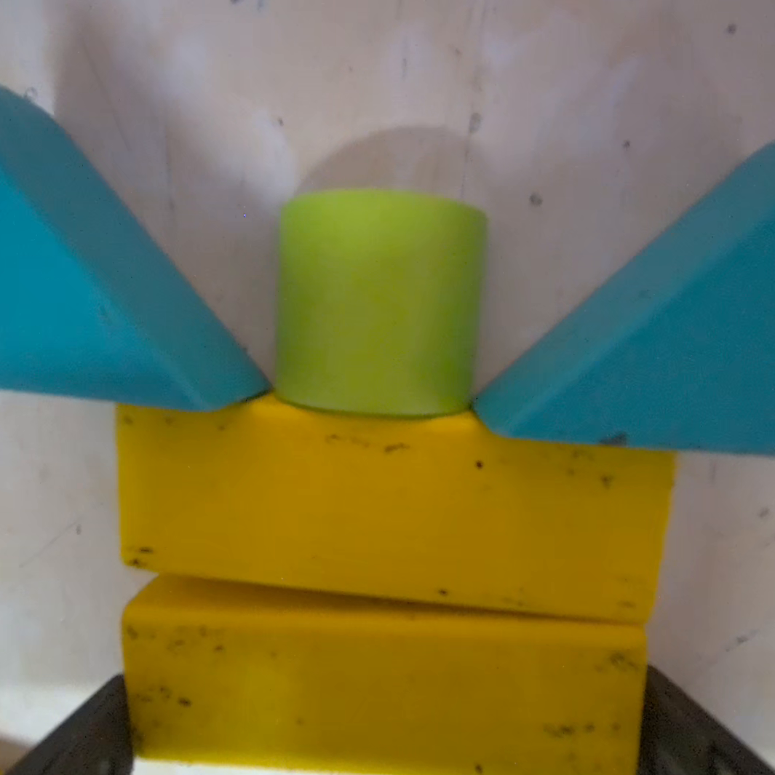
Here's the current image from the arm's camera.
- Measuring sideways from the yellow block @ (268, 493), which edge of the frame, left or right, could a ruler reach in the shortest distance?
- Left.
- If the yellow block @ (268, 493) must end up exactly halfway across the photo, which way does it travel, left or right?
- Right.
